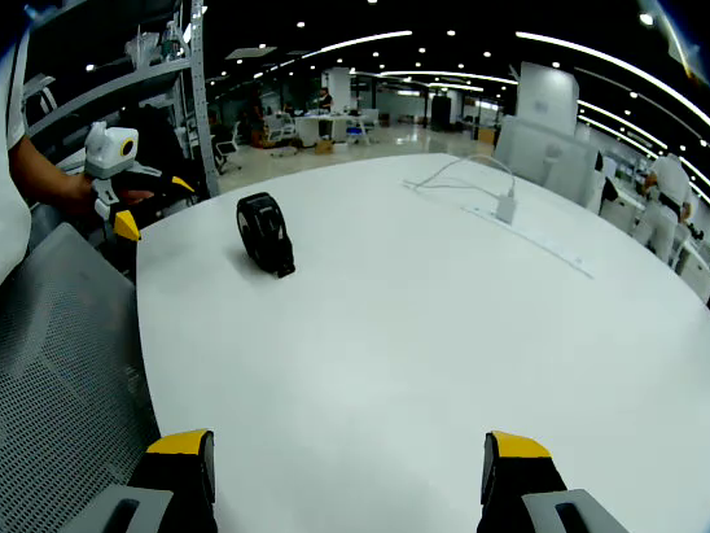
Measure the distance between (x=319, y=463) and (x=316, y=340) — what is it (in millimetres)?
106

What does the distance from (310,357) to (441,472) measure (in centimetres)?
13.5

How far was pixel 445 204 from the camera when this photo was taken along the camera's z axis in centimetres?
47.6

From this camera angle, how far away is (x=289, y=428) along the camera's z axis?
0.528 ft

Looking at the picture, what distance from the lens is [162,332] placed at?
0.23 m

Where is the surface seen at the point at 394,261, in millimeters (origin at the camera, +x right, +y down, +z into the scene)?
(47, -6, 322)

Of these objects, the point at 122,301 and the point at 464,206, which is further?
the point at 464,206

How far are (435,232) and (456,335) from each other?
0.621ft

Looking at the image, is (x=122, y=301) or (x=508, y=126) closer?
(x=122, y=301)

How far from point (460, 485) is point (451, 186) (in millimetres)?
566

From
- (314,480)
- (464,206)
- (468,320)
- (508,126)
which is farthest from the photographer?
(508,126)

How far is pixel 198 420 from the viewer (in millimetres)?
157

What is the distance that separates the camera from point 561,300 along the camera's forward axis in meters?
0.27

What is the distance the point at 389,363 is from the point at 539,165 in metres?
1.14

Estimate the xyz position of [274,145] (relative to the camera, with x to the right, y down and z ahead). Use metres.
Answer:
(-1.459, -2.253, 4.570)

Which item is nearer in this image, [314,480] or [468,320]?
[314,480]

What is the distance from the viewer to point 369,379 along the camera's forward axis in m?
0.20

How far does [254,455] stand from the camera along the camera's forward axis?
142mm

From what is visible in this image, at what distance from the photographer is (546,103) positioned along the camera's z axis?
2.66 metres

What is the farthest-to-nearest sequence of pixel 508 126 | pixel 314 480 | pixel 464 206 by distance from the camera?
pixel 508 126
pixel 464 206
pixel 314 480

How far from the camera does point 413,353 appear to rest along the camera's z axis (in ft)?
0.70

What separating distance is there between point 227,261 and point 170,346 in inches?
5.90

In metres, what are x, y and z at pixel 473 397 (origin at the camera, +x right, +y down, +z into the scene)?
(0.092, 0.098, 0.179)
